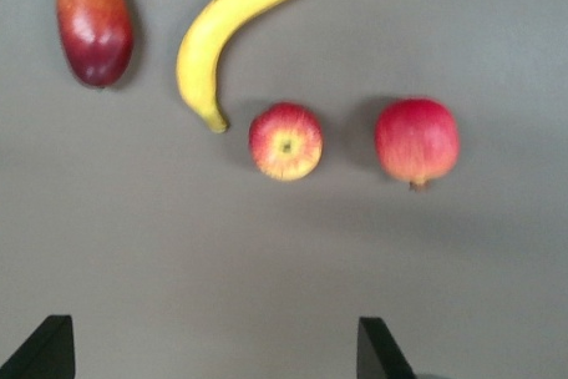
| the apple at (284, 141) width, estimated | 6.5 centimeters |
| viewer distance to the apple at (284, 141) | 43.6 centimeters |
